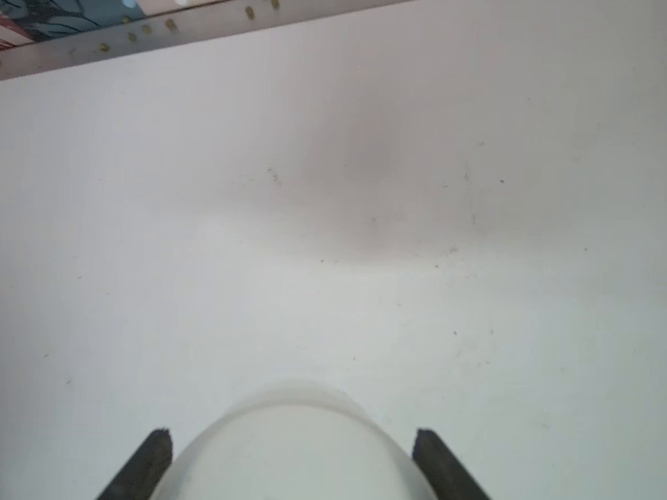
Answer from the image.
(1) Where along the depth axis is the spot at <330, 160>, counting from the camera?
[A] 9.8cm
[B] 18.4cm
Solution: [B] 18.4cm
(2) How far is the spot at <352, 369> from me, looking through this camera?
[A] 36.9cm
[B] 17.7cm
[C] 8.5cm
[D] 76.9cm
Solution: [B] 17.7cm
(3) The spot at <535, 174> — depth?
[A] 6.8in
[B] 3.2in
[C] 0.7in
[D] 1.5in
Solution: [A] 6.8in
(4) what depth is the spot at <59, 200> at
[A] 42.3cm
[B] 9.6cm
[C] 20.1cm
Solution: [C] 20.1cm
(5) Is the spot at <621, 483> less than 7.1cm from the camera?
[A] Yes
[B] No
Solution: [B] No
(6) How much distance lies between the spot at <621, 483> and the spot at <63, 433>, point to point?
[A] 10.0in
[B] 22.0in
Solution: [A] 10.0in
